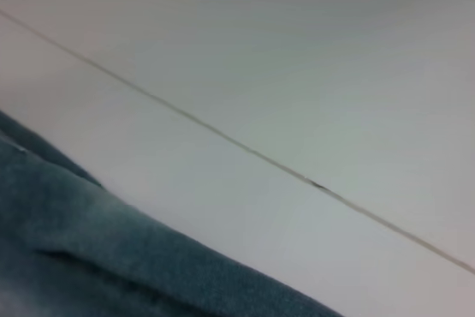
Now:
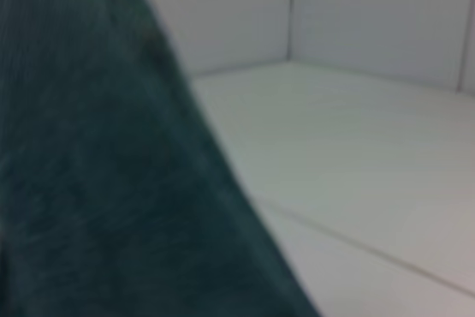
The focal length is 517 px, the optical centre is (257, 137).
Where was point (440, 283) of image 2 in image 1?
[213, 135]
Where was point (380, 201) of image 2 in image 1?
[194, 65]
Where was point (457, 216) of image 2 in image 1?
[256, 77]
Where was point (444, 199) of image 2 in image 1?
[253, 62]
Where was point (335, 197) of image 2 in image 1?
[154, 61]
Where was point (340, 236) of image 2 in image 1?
[144, 98]
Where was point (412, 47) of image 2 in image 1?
out of view
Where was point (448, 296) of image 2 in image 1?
[214, 146]
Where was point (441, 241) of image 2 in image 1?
[231, 100]
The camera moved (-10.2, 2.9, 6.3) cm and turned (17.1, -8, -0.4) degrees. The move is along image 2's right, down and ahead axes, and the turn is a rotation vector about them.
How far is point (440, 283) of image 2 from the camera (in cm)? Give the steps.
In image 1: (213, 135)
Lens distortion: small
Corrected for the turn = (213, 135) rotated by (-17.1, 8, 0.4) degrees = (285, 294)
Disparity in x = 285 - 440 = -155 px
Pixels from centre = 285 - 257 = 28 px
Depth = (focal length * move right - pixels from centre * move ahead) / disparity = (517 * (-10.2) - 28 * 6.3) / (-155) = (-5273.4 - 176.4) / (-155) = -5449.8 / (-155) = 35.2 cm
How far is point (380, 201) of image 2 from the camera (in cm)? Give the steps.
In image 1: (194, 65)
Lens distortion: small
Corrected for the turn = (194, 65) rotated by (-17.1, 8, 0.4) degrees = (267, 221)
Disparity in x = 267 - 380 = -113 px
Pixels from centre = 267 - 257 = 10 px
Depth = (focal length * move right - pixels from centre * move ahead) / disparity = (517 * (-10.2) - 10 * 6.3) / (-113) = (-5273.4 - 63) / (-113) = -5336.4 / (-113) = 47.2 cm
